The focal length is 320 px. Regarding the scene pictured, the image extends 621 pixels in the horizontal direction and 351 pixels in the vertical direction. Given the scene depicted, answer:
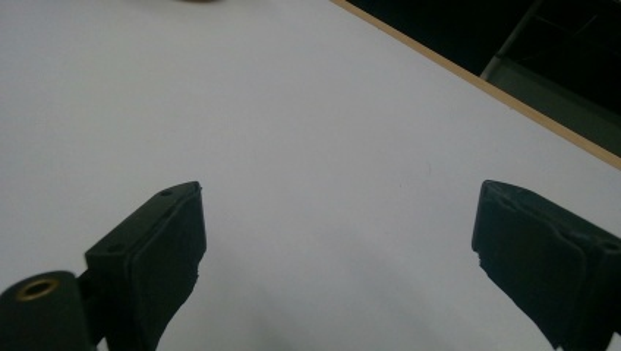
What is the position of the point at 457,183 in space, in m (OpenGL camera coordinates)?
(0.114, -0.007, -0.246)

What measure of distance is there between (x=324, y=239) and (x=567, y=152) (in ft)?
1.018

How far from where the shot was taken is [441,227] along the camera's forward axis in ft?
0.685

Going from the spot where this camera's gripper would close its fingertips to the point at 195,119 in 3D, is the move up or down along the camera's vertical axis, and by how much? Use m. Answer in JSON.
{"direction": "up", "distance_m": 0.045}

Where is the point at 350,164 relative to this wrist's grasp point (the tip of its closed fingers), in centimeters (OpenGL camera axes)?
(2.0, 1.4, -11.6)

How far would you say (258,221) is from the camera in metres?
0.175

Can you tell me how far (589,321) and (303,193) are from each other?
150 mm

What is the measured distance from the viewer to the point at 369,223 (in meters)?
0.195

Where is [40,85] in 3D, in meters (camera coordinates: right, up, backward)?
(-0.172, 0.057, -0.202)

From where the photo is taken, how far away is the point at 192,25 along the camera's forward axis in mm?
309

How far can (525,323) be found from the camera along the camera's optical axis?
0.175 m

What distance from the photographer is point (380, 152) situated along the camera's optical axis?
0.811 ft

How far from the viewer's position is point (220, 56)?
0.928 feet

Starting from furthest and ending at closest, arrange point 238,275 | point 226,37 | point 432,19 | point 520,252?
point 432,19
point 226,37
point 238,275
point 520,252

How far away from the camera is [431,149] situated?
0.880 feet

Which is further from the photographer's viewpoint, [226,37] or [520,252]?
[226,37]

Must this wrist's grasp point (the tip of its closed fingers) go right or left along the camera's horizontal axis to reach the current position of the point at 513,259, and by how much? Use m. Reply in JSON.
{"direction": "right", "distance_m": 0.042}

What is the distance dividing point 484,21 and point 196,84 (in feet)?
6.153

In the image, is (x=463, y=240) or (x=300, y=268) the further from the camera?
(x=463, y=240)

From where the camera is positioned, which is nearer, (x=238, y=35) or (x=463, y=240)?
(x=463, y=240)

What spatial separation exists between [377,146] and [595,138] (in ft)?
5.687

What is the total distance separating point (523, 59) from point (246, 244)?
1.822 metres

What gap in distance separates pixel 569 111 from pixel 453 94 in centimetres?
154.0

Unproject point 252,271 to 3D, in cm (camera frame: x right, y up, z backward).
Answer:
(-2.8, -4.7, -15.5)

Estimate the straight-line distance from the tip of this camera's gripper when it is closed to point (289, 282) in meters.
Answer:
0.066

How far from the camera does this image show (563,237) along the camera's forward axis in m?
0.065

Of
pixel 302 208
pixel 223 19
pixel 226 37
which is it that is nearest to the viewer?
pixel 302 208
